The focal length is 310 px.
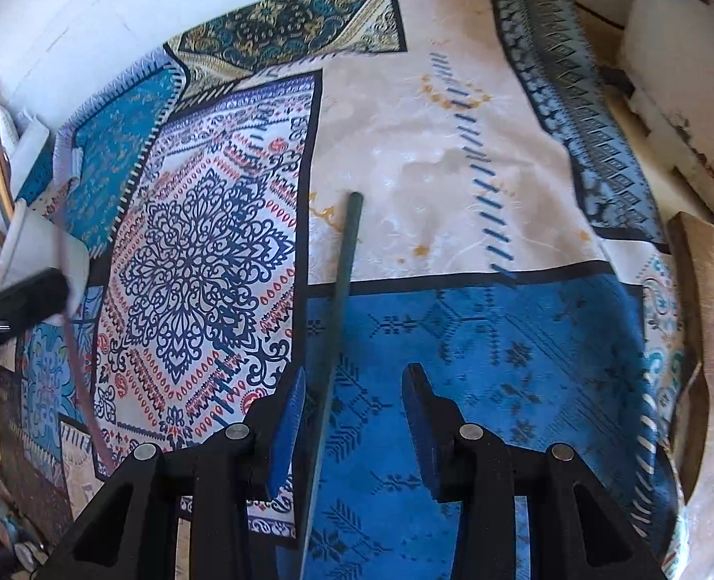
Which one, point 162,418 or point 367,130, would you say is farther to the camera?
point 367,130

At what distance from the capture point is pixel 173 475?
0.06 m

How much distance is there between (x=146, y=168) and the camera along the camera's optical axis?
219 mm

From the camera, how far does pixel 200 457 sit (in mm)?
63

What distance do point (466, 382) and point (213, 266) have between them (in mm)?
150

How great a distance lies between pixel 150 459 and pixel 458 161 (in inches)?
7.64

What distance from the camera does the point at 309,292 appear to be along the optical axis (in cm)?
15.5

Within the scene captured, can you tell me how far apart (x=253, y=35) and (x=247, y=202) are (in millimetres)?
214

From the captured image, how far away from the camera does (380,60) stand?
207 mm

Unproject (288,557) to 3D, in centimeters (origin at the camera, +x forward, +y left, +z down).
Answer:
(11.3, 3.4, 13.6)

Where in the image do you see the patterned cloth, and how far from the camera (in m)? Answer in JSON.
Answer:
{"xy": [461, 346], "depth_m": 0.134}

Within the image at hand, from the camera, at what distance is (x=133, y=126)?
0.26m

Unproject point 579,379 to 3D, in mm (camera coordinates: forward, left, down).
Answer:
(119, -108, 43)

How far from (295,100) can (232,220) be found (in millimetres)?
112

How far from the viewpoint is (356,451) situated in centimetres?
12.8

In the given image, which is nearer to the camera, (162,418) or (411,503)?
(411,503)

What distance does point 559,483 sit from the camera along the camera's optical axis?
0.05m

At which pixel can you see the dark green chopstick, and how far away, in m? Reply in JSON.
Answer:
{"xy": [344, 286], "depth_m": 0.152}

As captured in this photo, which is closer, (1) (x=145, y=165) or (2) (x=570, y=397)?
(2) (x=570, y=397)

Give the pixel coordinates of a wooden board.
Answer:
(709, 316)
